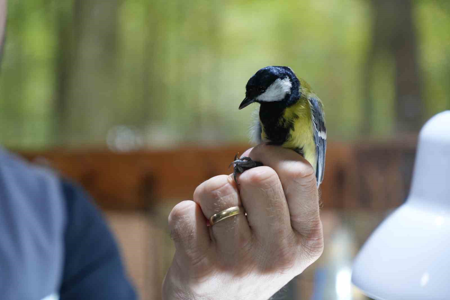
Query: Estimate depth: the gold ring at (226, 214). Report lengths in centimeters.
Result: 32.2 centimeters
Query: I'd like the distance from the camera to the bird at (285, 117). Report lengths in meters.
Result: 0.352 meters
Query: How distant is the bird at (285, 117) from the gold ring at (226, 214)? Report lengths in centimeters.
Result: 7.1 centimeters
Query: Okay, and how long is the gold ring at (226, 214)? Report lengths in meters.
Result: 0.020 meters
